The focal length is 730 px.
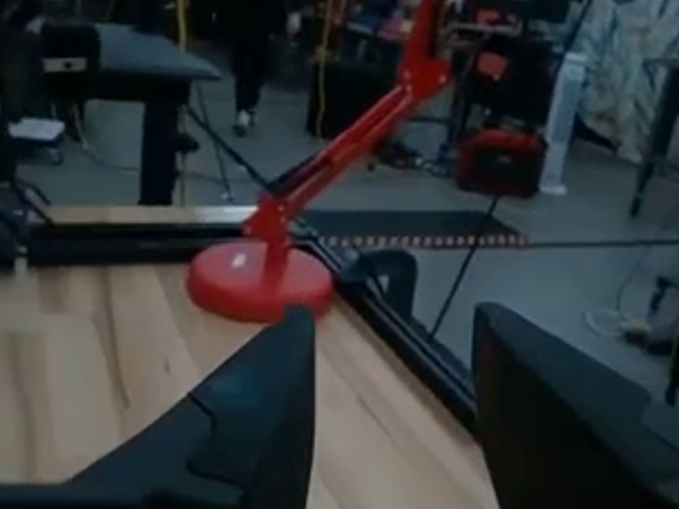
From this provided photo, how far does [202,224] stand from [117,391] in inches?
13.09

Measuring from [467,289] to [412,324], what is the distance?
226.6 centimetres

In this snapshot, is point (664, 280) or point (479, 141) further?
point (479, 141)

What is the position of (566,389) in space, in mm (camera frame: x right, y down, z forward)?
(24, 14, 77)

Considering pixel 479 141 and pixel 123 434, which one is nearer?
pixel 123 434

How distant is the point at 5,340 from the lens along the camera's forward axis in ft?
1.93

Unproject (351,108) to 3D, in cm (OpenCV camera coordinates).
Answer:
(7.6, -94.2, 463.6)

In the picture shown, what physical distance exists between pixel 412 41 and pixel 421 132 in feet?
13.92

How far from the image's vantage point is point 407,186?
4194mm

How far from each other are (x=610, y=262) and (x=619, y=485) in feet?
11.80

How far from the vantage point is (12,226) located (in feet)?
2.39

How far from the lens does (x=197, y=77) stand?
1161mm

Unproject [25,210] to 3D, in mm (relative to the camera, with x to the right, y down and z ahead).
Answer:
(-339, -47, 776)

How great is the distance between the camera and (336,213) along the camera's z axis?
3538 mm

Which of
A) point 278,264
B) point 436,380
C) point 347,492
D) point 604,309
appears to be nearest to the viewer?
point 347,492

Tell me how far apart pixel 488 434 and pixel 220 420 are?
0.04 meters

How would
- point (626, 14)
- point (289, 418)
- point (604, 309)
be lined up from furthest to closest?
1. point (626, 14)
2. point (604, 309)
3. point (289, 418)

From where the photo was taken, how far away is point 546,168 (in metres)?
4.49

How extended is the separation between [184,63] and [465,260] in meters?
2.03

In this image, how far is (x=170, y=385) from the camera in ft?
1.86

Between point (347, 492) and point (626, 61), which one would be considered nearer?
point (347, 492)

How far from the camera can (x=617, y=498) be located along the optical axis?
0.07 metres

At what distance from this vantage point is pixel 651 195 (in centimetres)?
462.9
